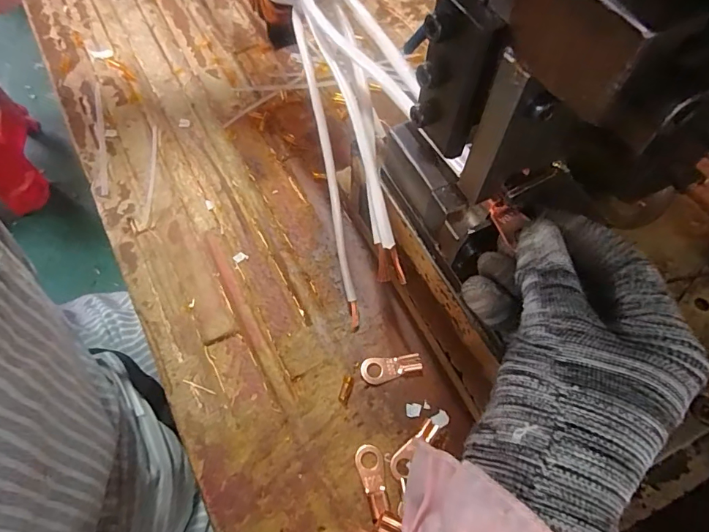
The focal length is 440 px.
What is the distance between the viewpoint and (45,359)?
220 millimetres

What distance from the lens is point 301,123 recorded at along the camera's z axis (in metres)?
0.413

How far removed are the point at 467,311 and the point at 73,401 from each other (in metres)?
0.228

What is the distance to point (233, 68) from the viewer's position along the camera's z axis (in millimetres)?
447

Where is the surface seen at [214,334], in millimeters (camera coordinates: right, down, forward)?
(-103, 50, 318)

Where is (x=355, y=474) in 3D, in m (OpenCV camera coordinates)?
(0.000, 0.131, 0.277)

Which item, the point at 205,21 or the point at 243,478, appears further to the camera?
the point at 205,21

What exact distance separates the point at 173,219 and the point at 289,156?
11.6cm

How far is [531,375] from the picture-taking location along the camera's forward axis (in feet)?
0.504

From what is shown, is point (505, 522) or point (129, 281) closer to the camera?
point (505, 522)

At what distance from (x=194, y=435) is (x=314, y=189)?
0.211 metres

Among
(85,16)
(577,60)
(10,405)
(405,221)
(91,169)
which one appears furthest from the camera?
(85,16)

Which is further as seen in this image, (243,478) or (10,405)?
(243,478)

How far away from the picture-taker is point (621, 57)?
4.27 inches

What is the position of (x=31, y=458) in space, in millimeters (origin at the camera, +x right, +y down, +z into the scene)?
(-154, 92, 204)

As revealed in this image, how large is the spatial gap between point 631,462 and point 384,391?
175 millimetres

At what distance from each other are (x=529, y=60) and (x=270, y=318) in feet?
0.801

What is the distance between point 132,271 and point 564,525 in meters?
0.318

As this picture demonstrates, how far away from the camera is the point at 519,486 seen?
0.142 m

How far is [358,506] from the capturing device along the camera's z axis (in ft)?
0.880

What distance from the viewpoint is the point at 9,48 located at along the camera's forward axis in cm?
131.5

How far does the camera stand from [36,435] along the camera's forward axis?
208 mm

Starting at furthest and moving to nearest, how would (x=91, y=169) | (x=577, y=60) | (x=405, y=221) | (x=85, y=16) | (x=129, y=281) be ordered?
(x=85, y=16)
(x=91, y=169)
(x=129, y=281)
(x=405, y=221)
(x=577, y=60)
